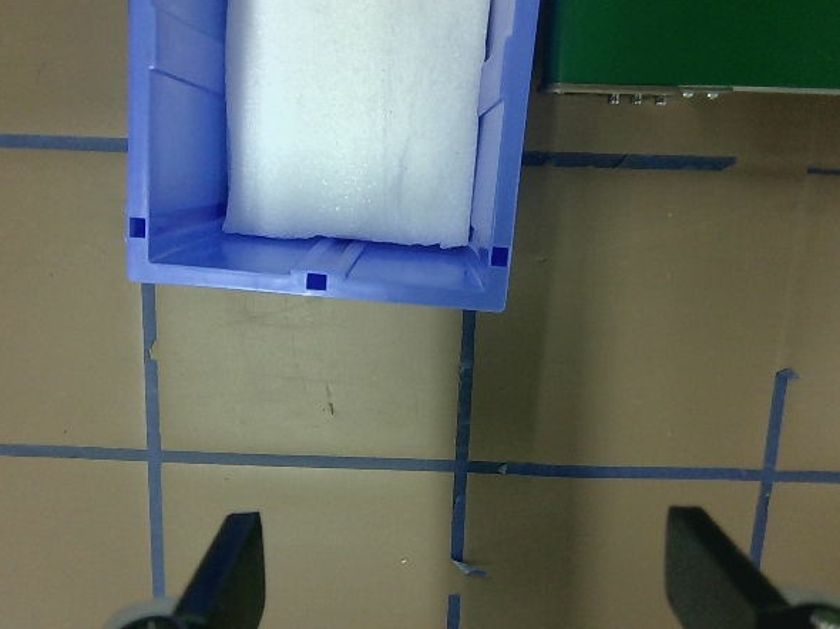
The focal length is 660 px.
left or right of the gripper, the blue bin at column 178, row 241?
left

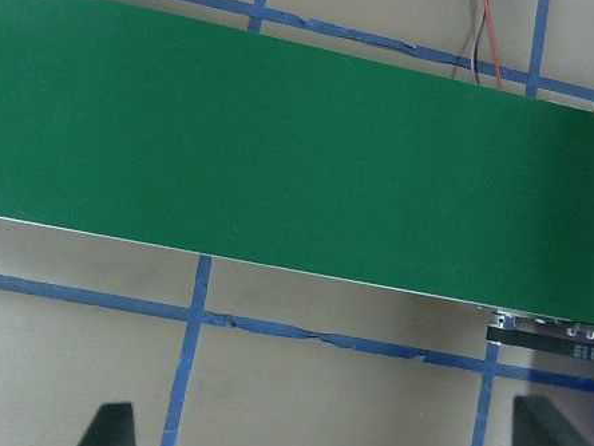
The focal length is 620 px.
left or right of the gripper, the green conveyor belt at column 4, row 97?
left

